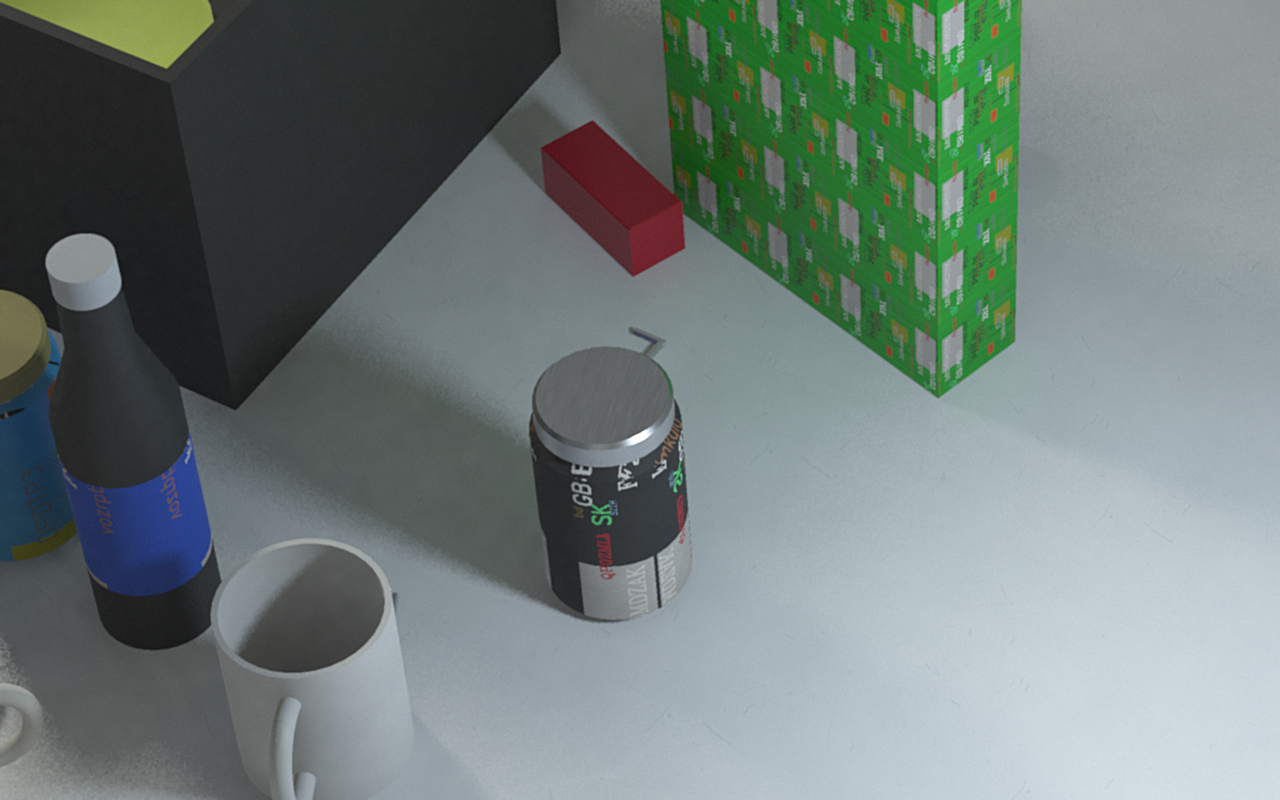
size winner the jar near [610, 483] or the block near [613, 198]	the jar
the block near [613, 198] or the mug near [324, 710] farther away	the block
the bottle camera distance	1.69 m
distance camera to the jar near [610, 483]	1.70 m
the bottle measured width	0.06 m
